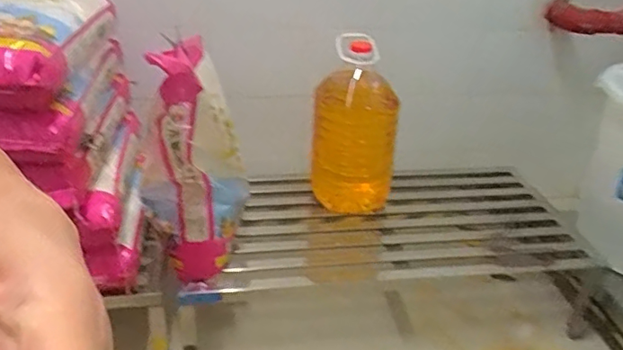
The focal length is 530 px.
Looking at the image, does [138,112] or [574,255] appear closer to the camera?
[574,255]

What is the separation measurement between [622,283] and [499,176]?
1.813 feet

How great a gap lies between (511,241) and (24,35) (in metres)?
1.419

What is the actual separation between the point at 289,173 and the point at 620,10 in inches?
51.27

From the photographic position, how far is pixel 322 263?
5.042ft

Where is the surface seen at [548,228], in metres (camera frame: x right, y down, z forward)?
(0.750, 0.171, 1.675)

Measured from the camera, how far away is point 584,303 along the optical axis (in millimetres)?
1686

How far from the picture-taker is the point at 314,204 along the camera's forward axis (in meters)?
1.777

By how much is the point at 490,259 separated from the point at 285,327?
2.303 ft

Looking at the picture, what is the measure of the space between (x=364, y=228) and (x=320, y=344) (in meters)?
0.427

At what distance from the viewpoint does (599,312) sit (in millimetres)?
1656

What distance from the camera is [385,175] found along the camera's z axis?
1767mm

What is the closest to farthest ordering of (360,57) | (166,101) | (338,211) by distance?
1. (166,101)
2. (360,57)
3. (338,211)

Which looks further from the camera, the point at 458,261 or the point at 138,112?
the point at 138,112

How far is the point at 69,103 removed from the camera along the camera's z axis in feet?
3.791

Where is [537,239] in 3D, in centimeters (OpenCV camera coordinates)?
(70.8, 20.3, 166.2)

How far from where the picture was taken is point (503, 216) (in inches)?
68.33

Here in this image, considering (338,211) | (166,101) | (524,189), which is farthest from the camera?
(524,189)

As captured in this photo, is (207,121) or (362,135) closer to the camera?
(207,121)

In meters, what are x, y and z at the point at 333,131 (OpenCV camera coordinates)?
(0.067, -0.134, 1.660)

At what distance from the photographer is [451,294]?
1.708 metres

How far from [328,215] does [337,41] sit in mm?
542

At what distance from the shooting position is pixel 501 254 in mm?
1628
